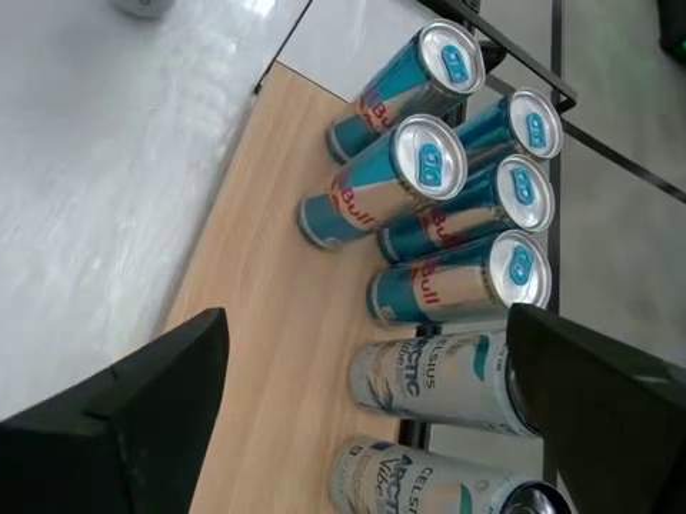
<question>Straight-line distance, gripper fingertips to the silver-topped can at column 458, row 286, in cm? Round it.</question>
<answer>The silver-topped can at column 458, row 286 is located 20 cm from the end effector's fingertips.</answer>
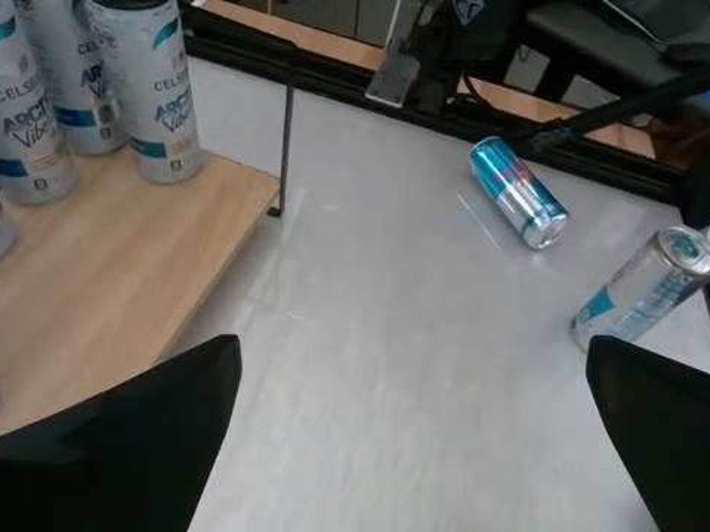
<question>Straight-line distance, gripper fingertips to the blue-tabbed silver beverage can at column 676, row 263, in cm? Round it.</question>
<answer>The blue-tabbed silver beverage can at column 676, row 263 is located 34 cm from the end effector's fingertips.</answer>
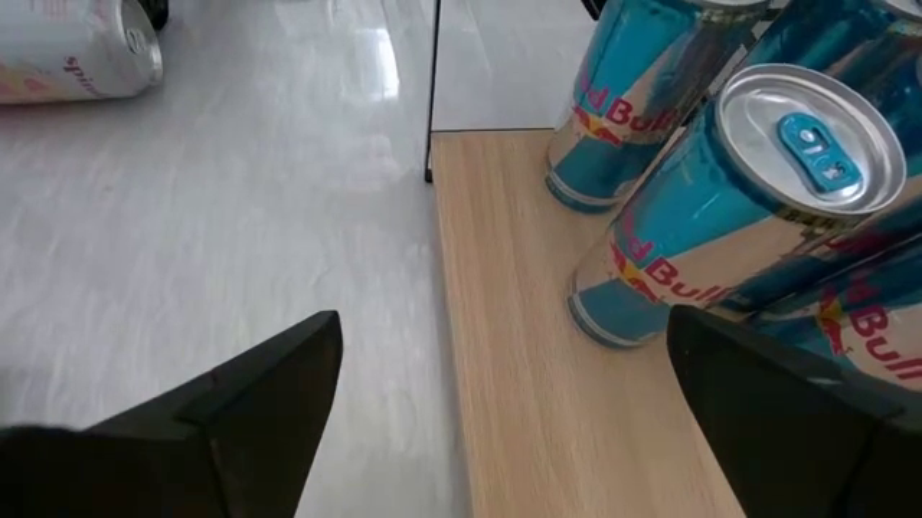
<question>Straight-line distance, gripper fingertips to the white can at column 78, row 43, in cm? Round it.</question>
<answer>The white can at column 78, row 43 is located 32 cm from the end effector's fingertips.</answer>
